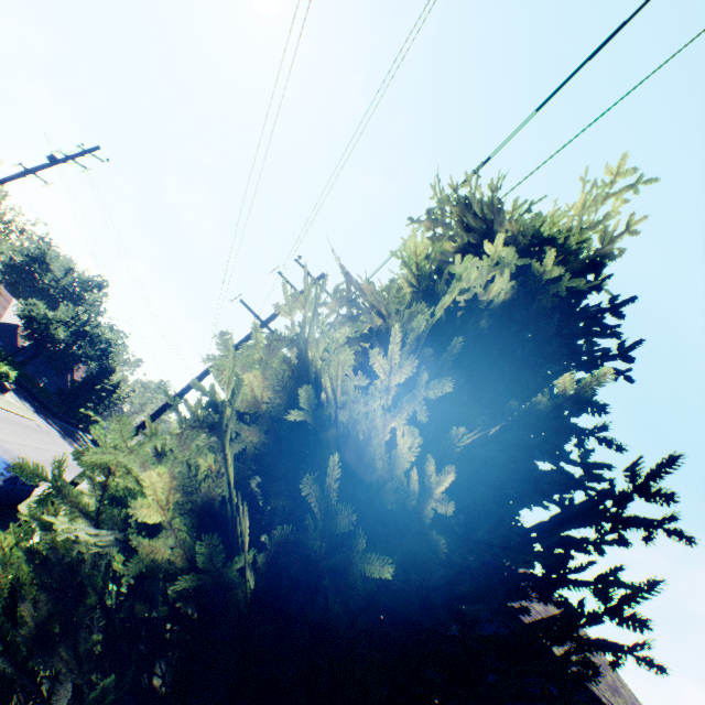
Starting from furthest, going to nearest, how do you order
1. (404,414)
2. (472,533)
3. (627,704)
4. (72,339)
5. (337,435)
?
(72,339), (627,704), (472,533), (337,435), (404,414)

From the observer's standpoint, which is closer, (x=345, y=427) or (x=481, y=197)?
(x=345, y=427)

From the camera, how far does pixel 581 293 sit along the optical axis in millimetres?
2564

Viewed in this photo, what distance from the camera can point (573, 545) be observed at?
2.05 metres

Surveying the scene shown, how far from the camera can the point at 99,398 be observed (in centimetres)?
5803

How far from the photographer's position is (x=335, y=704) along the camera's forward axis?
114 cm

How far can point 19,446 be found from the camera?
2156 centimetres

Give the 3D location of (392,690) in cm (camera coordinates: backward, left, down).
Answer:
(-143, -16, 137)

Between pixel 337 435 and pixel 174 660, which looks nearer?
pixel 337 435

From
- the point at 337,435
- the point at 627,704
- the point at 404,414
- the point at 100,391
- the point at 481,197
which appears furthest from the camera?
the point at 100,391

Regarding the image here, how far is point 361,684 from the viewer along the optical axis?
1023 millimetres

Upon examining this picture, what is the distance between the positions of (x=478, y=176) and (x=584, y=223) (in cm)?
114

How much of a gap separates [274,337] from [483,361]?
1799 millimetres

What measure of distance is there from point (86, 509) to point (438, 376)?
6.92 feet

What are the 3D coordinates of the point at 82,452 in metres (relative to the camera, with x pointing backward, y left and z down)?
(-2.02, 1.55, 0.57)

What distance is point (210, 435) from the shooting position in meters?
1.56

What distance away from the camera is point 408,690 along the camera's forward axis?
5.07 ft

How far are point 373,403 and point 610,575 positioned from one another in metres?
1.79

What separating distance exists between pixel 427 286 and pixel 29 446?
31092 mm

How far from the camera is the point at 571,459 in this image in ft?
7.98

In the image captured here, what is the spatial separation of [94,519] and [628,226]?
4702mm

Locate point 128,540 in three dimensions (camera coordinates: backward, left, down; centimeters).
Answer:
(-169, 107, 90)

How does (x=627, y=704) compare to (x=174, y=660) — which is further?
(x=627, y=704)
